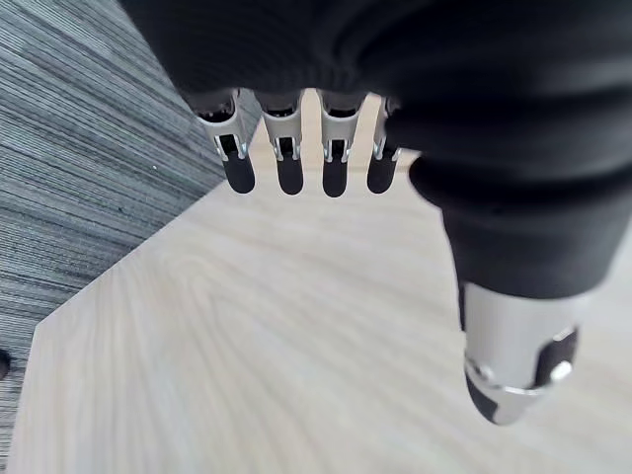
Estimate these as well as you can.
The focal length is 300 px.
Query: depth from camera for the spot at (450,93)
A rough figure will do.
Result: 5 cm
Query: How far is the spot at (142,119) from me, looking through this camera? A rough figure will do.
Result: 55 cm
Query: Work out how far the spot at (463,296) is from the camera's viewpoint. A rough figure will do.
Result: 7 cm
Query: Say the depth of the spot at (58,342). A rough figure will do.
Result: 49 cm
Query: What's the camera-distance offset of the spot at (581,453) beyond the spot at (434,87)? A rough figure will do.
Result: 11 cm
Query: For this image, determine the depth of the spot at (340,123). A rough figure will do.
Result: 14 cm
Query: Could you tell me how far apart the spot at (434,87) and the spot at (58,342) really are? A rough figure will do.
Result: 67 cm
